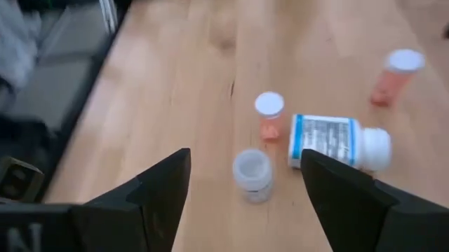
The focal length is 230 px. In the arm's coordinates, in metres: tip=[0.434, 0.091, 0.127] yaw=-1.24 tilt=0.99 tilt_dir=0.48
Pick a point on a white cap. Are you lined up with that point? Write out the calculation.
White cap: pixel (269, 104)
Going straight down, the gripper lands at: (263, 223)
Offset right in the picture ≈ 0.018 m
Offset up in the picture ≈ 0.088 m
Picture right, in the arm's axes = (cos(yaw), sin(yaw)) = (cos(-1.24), sin(-1.24)) = (0.325, -0.946)
Picture up, in the arm's axes = (-sin(yaw), cos(yaw)) = (0.946, 0.325)
Move = offset right × picture right + offset up × picture up = 0.018 × (0.325, -0.946) + 0.088 × (0.946, 0.325) = (0.089, 0.012) m
New position = tip + move = (0.434, 0.091) + (0.089, 0.012) = (0.523, 0.103) m
Distance to move = √(0.089² + 0.012²) = 0.090 m
Lined up (within 0.02 m)? 0.090 ≥ 0.02, so no
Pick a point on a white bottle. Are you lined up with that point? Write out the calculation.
White bottle: pixel (334, 136)
Going straight down, the gripper lands at: (263, 223)
Offset right in the picture ≈ 0.071 m
Offset up in the picture ≈ 0.062 m
Picture right, in the arm's axes = (cos(yaw), sin(yaw)) = (cos(-1.24), sin(-1.24)) = (0.325, -0.946)
Picture up, in the arm's axes = (-sin(yaw), cos(yaw)) = (0.946, 0.325)
Move = offset right × picture right + offset up × picture up = 0.071 × (0.325, -0.946) + 0.062 × (0.946, 0.325) = (0.082, -0.047) m
New position = tip + move = (0.434, 0.091) + (0.082, -0.047) = (0.516, 0.044) m
Distance to move = √(0.082² + (-0.047)²) = 0.095 m
Lined up (within 0.02 m)? 0.095 ≥ 0.02, so no
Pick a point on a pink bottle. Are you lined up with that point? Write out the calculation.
Pink bottle: pixel (405, 61)
Going straight down, the gripper lands at: (263, 223)
Offset right in the picture ≈ 0.144 m
Offset up in the picture ≈ 0.119 m
Picture right, in the arm's axes = (cos(yaw), sin(yaw)) = (cos(-1.24), sin(-1.24)) = (0.325, -0.946)
Picture up, in the arm's axes = (-sin(yaw), cos(yaw)) = (0.946, 0.325)
Move = offset right × picture right + offset up × picture up = 0.144 × (0.325, -0.946) + 0.119 × (0.946, 0.325) = (0.159, -0.098) m
New position = tip + move = (0.434, 0.091) + (0.159, -0.098) = (0.593, -0.007) m
Distance to move = √(0.159² + (-0.098)²) = 0.187 m
Lined up (within 0.02 m)? 0.187 ≥ 0.02, so no
